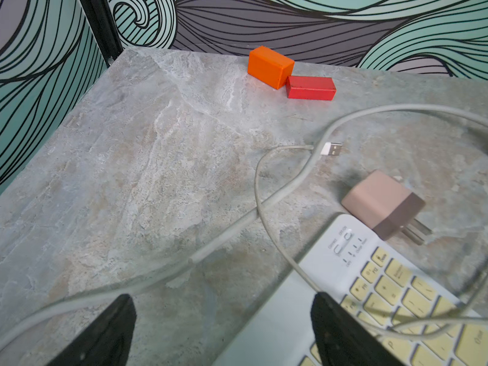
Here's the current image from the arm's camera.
1. Should you shift left or right to be lined up with the yellow keyboard @ (392, 301)?
Right, that's it.
2. The yellow keyboard @ (392, 301): how far in front of the fingers, along the direction the hand points in m?
0.035 m along the approach axis.
